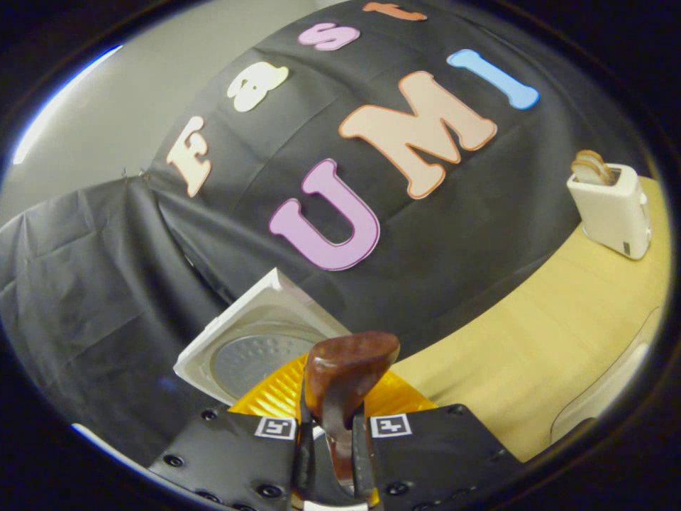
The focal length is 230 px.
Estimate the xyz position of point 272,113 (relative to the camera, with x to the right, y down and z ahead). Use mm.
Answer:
(-202, -490, 542)

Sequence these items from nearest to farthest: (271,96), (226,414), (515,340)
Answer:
(226,414) → (515,340) → (271,96)

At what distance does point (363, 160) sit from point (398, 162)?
0.088 metres

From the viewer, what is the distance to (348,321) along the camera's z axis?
0.646 meters

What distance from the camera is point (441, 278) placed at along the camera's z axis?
1.880 feet

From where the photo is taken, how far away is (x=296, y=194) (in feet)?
1.992

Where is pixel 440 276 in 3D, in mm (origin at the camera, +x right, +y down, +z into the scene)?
(270, 63, 572)

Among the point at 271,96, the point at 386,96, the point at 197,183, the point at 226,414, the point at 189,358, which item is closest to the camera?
the point at 226,414

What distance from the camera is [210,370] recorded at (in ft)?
0.682

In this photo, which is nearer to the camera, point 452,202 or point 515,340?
point 515,340

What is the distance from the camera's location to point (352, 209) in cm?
57.8

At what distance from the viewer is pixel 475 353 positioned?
0.396 m

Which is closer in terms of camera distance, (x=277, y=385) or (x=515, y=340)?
(x=277, y=385)

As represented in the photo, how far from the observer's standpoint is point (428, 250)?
0.562 m

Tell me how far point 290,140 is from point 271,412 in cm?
66.6

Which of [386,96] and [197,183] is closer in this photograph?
[386,96]

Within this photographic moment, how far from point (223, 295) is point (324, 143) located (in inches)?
24.18

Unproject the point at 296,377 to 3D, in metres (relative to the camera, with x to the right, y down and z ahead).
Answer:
(-0.022, 0.071, 0.099)

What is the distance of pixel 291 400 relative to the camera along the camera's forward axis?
0.262 feet

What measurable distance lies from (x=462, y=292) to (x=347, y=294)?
0.332 m

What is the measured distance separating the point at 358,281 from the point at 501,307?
39.9cm

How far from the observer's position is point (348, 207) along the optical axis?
0.580 meters

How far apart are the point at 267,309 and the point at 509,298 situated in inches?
22.53
